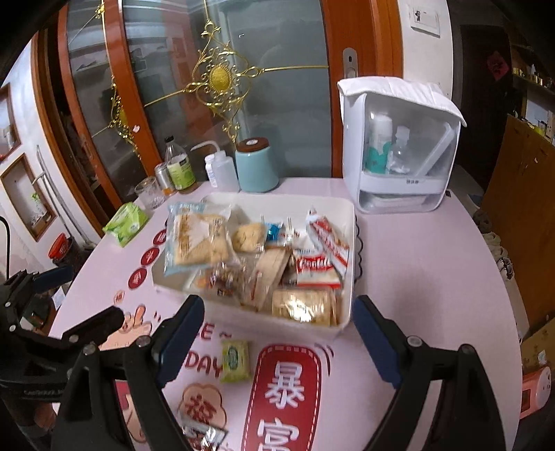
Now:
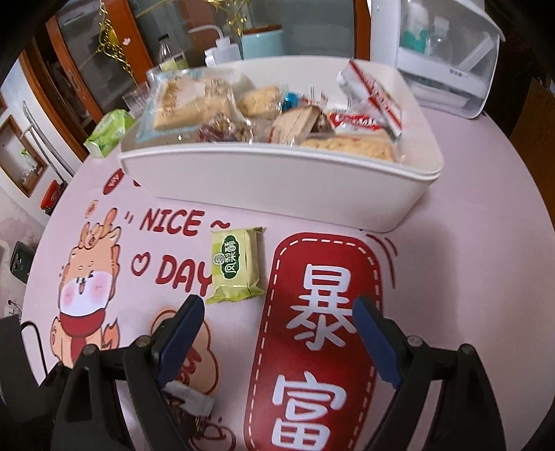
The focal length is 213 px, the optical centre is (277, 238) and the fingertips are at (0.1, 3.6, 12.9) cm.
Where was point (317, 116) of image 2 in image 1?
[289, 256]
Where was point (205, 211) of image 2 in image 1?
[215, 324]
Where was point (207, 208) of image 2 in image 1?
[216, 323]
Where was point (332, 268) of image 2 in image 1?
[291, 364]
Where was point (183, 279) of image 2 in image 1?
[203, 366]
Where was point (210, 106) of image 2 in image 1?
[214, 249]
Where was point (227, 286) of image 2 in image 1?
[232, 374]
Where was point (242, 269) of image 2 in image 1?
[240, 365]
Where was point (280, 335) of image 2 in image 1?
[261, 400]
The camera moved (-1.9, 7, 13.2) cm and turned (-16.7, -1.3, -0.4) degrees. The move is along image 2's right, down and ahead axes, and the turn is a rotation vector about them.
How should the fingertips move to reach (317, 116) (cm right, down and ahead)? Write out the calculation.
Same point in image 1: (289, 256)
Lens distortion: too large to triangulate
Depth by eye ≈ 21.1 cm
Right of the camera ≈ 4.6 cm
Down from the camera ≈ -14.0 cm
Offset = (right, down, depth) - fingertips = (4.6, -14.0, 21.1) - (0.1, 3.6, 12.9) = (4.5, -17.6, 8.2) cm
Between the fingers? no
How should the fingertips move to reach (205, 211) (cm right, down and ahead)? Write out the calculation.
Same point in image 1: (215, 324)
Lens distortion: too large to triangulate
Depth by eye ≈ 21.2 cm
Right of the camera ≈ -7.5 cm
Down from the camera ≈ -2.9 cm
Offset = (right, down, depth) - fingertips = (-7.5, -2.9, 21.2) - (0.1, 3.6, 12.9) = (-7.6, -6.5, 8.3) cm
Between the fingers? no
